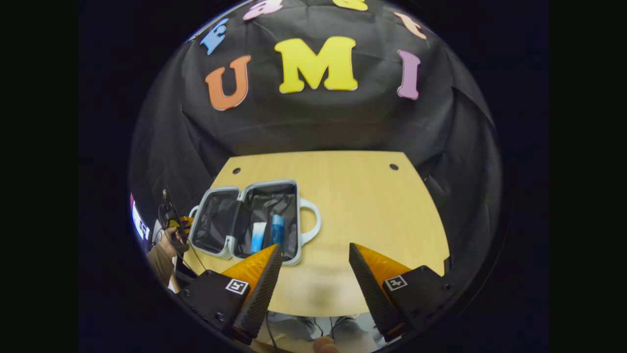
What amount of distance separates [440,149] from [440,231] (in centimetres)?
70.5

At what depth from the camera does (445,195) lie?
35.12 inches

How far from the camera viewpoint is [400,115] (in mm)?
639

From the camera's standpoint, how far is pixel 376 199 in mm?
559

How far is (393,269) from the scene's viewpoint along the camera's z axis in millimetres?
85

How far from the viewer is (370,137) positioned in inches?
29.74

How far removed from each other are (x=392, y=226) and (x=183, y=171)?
42.90 inches

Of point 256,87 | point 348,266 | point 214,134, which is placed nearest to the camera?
point 348,266

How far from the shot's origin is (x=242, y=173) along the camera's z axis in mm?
742

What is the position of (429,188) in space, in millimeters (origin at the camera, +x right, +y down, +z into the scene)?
(979, 95, 1033)

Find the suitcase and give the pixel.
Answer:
(215, 225)

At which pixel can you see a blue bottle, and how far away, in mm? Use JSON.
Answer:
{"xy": [277, 229], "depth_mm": 441}

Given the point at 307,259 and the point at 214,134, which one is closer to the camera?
the point at 307,259

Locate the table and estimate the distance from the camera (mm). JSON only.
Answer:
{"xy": [372, 206], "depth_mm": 536}

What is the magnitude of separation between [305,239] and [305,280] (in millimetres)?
150

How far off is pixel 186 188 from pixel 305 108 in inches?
33.01

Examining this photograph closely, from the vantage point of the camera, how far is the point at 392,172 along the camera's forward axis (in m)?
0.681

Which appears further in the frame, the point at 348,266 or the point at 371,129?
the point at 371,129

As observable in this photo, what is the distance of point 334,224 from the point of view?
0.488 metres

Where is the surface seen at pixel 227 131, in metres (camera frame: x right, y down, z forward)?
(-0.544, -0.336, 0.802)
